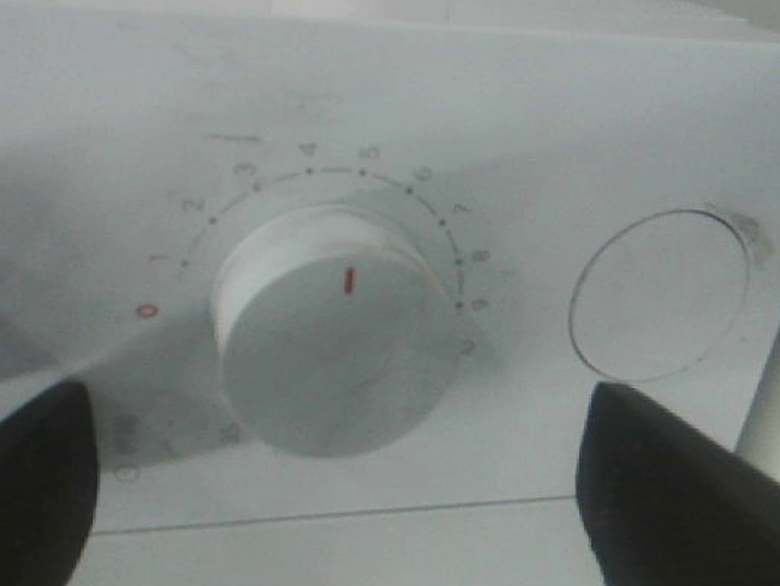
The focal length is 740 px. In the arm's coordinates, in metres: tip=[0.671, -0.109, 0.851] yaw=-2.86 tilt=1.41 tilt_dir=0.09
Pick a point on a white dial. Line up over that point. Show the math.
White dial: at (330, 348)
Spot straight below the gripper: (333, 438)
Error right in the picture ≈ 0.008 m
Error up in the picture ≈ 0.018 m
Picture right, in the arm's axes = (cos(yaw), sin(yaw)) = (cos(-2.86), sin(-2.86)) = (-0.961, -0.278)
Picture up, in the arm's axes = (-sin(yaw), cos(yaw)) = (0.278, -0.961)
Move = error right · picture right + error up · picture up = 0.008 · (-0.961, -0.278) + 0.018 · (0.278, -0.961) = (-0.003, -0.020) m
New position = tip + move = (0.671, -0.109) + (-0.003, -0.020) = (0.668, -0.129) m
Distance to move = √((-0.003)² + (-0.020)²) = 0.02022 m
Lined up to begin with (within 0.02 m)? 0.02022 ≥ 0.02, so no
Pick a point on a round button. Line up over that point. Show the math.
Round button: at (662, 295)
Spot straight below the gripper: (333, 438)
Error right in the picture ≈ -0.009 m (as if seen from straight overhead; perspective puts the point's pixel right of the landing spot)
Error up in the picture ≈ 0.019 m
Picture right, in the arm's axes = (cos(yaw), sin(yaw)) = (cos(-2.86), sin(-2.86)) = (-0.961, -0.278)
Picture up, in the arm's axes = (-sin(yaw), cos(yaw)) = (0.278, -0.961)
Move = error right · picture right + error up · picture up = -0.009 · (-0.961, -0.278) + 0.019 · (0.278, -0.961) = (0.014, -0.016) m
New position = tip + move = (0.671, -0.109) + (0.014, -0.016) = (0.685, -0.125) m
Distance to move = √(0.014² + (-0.016)²) = 0.021 m
Lined up to begin with (within 0.02 m)? 0.021 ≥ 0.02, so no
